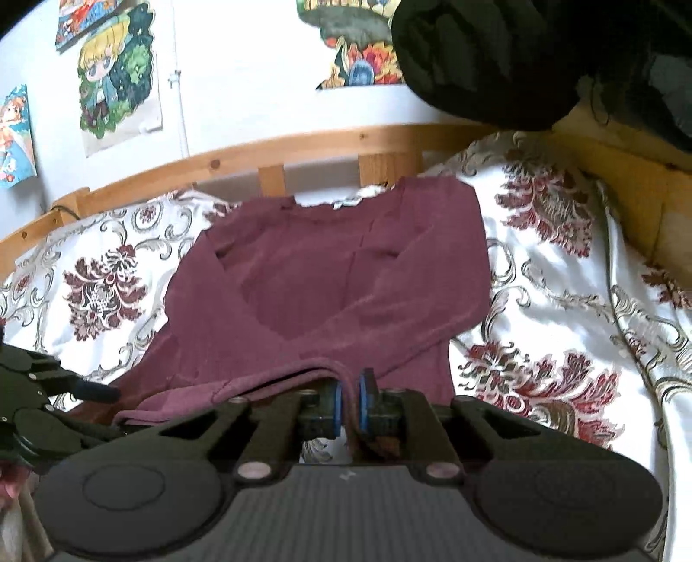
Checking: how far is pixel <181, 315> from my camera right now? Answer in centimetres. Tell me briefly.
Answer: In camera coordinates, pixel <181, 315> has a depth of 37.5 cm.
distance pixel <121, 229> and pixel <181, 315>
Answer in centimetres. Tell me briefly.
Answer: Between pixel <121, 229> and pixel <181, 315>, the distance is 27.2 cm.
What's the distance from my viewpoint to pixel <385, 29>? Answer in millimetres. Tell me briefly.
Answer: From the viewpoint of this photo, pixel <385, 29> is 468 mm away.
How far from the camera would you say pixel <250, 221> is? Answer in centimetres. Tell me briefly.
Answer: From where the picture was taken, pixel <250, 221> is about 50.9 cm away.
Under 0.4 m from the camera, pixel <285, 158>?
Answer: Nope
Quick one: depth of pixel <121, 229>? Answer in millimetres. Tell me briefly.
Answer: The z-distance from the camera to pixel <121, 229> is 475 mm.
